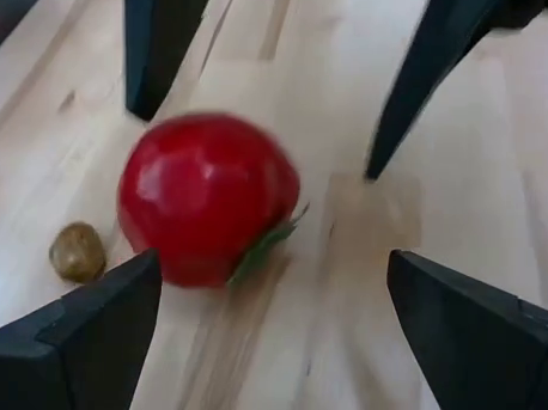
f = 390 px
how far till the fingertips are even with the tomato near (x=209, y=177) About 0.7 inches
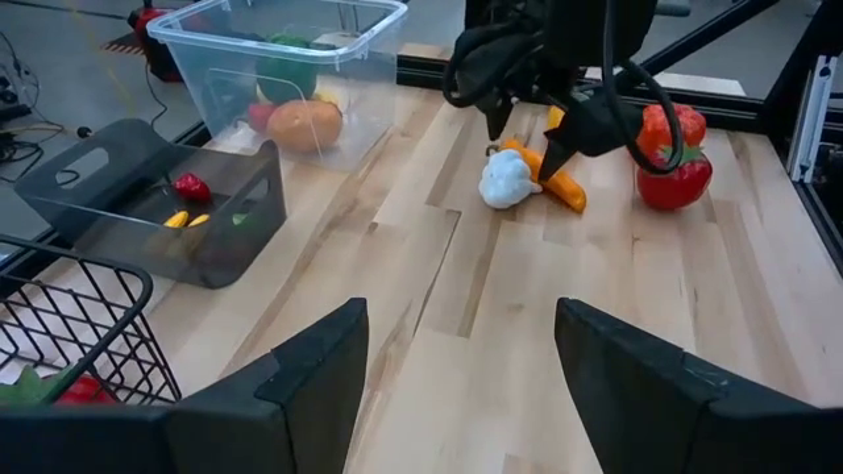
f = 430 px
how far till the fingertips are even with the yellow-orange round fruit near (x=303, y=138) About 16.4 inches
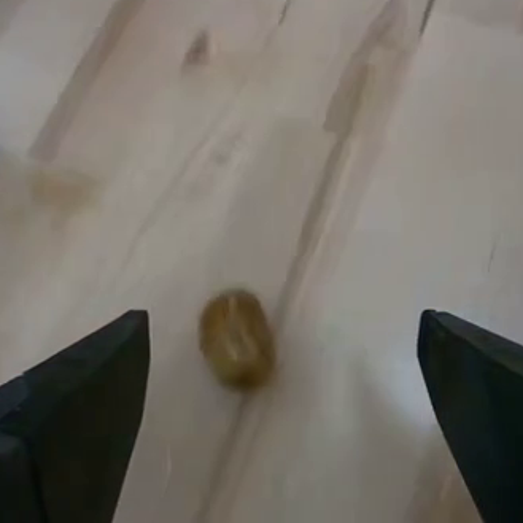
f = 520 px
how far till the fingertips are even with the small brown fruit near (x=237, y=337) About 1.6 inches
